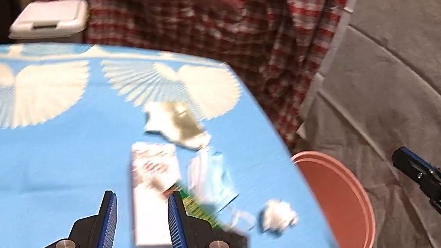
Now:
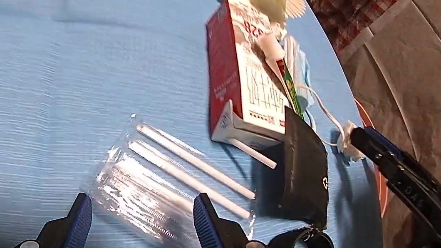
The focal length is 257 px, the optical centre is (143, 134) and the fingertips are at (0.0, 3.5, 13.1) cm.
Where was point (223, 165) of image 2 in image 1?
out of view
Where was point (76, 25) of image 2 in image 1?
[35, 193]
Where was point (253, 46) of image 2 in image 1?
[151, 182]
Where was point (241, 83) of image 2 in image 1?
[136, 218]
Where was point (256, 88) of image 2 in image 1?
[151, 217]
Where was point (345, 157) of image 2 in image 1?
[274, 231]
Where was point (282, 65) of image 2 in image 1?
[175, 190]
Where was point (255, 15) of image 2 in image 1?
[157, 151]
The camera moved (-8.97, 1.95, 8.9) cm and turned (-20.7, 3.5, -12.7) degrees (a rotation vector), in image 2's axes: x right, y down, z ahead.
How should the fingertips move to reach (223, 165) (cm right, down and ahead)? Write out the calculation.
Match in image 1: out of view, so can't triangulate
Depth: about 16.4 cm
Right of the camera: about 5.3 cm
Down from the camera: about 2.1 cm
Offset = (right, down, depth) - fingertips = (5.3, 2.1, 16.4) - (0.0, 3.5, 13.1) = (5.3, -1.4, 3.3) cm
Between the fingers? no
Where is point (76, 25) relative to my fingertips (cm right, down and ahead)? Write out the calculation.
Match in image 1: (35, 193)
Lens distortion: too large to triangulate
Depth: about 16.8 cm
Right of the camera: about -4.8 cm
Down from the camera: about -7.8 cm
Offset = (right, down, depth) - fingertips = (-4.8, -7.8, 16.8) - (0.0, 3.5, 13.1) = (-4.8, -11.3, 3.7) cm
Between the fingers? no
